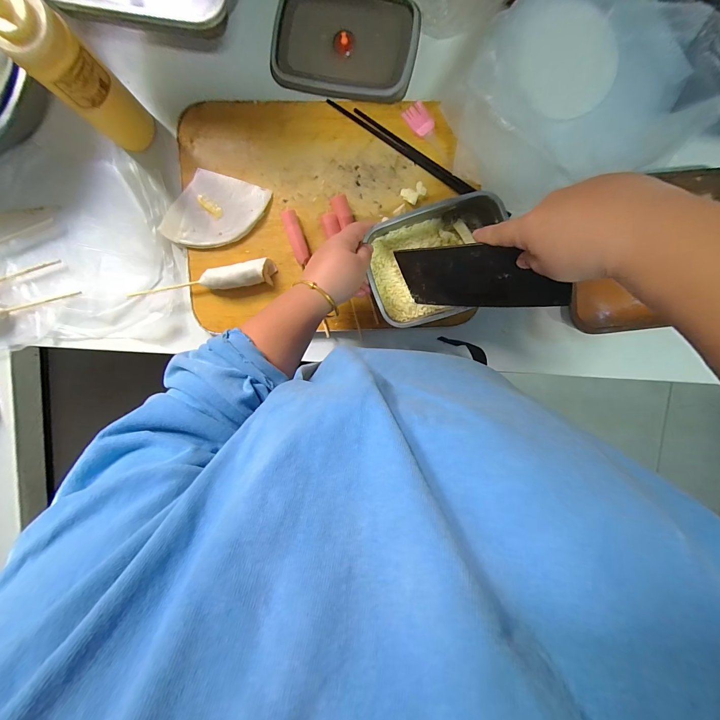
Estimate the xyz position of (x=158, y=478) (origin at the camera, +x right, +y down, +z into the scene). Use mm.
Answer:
(-122, 72, 198)

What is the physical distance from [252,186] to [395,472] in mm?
413

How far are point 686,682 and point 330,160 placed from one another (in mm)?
511

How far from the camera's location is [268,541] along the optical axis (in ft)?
0.479

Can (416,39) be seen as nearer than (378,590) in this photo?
No

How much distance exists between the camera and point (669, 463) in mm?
404

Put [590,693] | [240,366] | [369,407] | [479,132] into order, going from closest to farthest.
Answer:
[590,693] → [369,407] → [240,366] → [479,132]

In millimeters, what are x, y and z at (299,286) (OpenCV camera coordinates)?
(-62, -75, 335)

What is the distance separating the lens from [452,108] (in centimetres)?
38.8

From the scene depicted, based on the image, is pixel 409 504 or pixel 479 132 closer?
pixel 409 504

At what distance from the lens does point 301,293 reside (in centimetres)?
32.7

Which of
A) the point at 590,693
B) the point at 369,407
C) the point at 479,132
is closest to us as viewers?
the point at 590,693

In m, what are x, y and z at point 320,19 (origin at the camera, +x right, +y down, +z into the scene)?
(-0.051, -0.440, 0.421)

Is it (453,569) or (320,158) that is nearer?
(453,569)

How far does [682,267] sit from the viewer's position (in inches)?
7.33

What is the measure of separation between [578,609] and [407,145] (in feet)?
1.594

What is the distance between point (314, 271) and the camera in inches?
13.77

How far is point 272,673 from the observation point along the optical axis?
0.115m

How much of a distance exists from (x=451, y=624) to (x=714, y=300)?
0.217 m

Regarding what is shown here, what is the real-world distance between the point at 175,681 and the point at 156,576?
41mm

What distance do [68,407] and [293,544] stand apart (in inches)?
23.67

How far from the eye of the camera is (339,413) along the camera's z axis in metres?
0.193

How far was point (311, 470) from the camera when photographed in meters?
0.172
